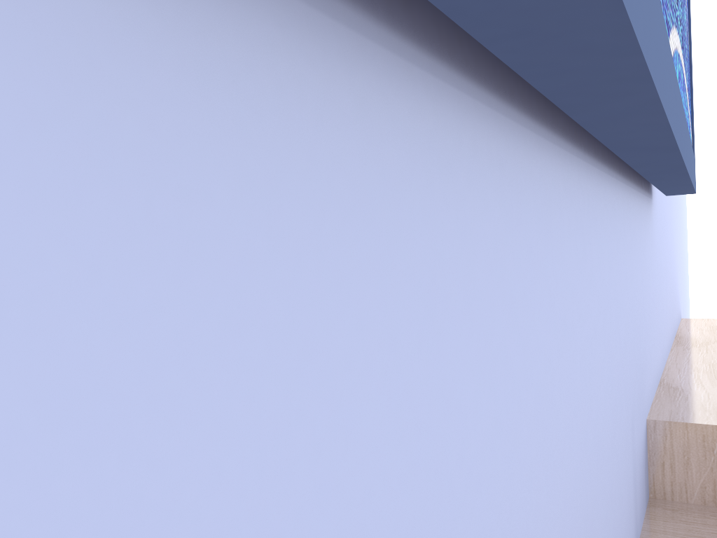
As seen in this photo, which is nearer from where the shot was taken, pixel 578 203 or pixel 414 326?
pixel 414 326

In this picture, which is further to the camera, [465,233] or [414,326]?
[465,233]

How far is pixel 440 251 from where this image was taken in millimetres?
247

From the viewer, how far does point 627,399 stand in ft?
2.46

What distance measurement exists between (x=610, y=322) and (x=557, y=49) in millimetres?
476

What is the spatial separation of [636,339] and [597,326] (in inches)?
12.8

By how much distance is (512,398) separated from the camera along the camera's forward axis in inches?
12.9

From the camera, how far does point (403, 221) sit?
218 millimetres

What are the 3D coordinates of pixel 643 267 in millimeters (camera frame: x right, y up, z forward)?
(449, 2, 978)

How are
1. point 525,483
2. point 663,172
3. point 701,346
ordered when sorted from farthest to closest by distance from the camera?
point 701,346 → point 663,172 → point 525,483

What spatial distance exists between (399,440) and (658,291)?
1173 millimetres

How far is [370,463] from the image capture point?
19cm

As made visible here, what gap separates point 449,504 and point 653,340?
984 mm

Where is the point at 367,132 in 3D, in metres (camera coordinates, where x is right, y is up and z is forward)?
(0.00, 0.04, 0.20)

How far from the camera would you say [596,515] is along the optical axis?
54 cm

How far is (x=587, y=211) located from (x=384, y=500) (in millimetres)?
412

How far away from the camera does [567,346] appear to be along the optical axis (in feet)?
1.49

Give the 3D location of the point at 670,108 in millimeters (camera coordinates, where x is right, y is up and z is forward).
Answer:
(210, 108, 418)

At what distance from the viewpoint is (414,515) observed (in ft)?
0.72

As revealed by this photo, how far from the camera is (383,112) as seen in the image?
0.68 ft

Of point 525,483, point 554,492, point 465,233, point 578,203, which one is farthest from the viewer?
point 578,203

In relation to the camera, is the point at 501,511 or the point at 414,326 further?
the point at 501,511

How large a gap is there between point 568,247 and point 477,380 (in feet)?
0.73
